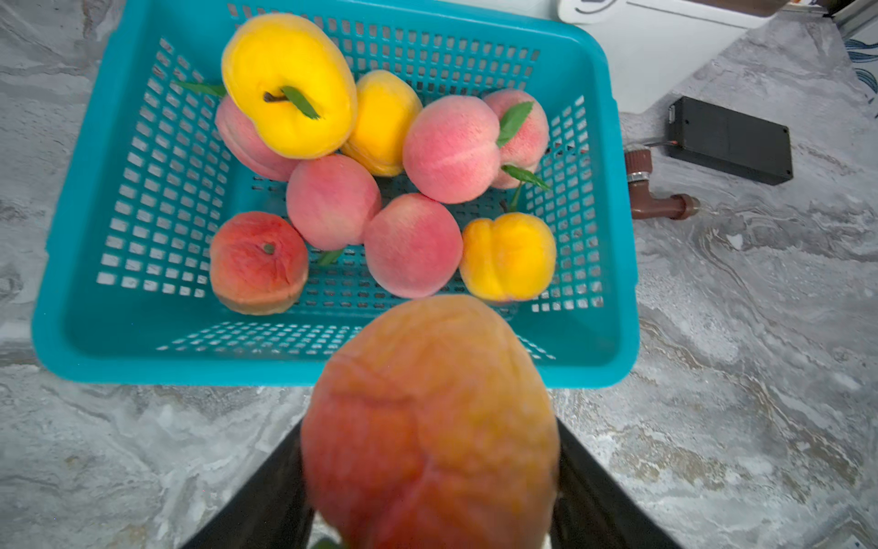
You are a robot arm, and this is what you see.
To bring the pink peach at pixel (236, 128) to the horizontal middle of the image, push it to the right.
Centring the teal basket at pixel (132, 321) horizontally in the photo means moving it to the right.
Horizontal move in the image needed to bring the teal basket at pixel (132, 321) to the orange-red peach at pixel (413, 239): right.
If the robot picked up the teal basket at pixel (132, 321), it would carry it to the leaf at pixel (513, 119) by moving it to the right in the frame.
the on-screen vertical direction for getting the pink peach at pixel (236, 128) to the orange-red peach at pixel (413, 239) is down
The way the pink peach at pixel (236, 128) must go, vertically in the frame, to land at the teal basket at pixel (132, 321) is down.
